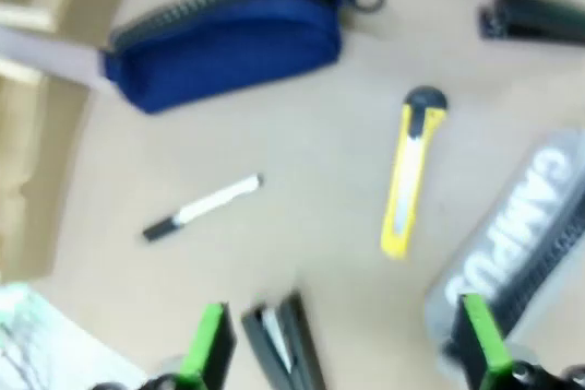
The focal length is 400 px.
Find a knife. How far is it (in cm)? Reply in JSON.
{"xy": [410, 186], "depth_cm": 33.2}
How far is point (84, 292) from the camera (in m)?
0.40
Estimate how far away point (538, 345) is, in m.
0.32
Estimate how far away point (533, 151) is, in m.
0.31
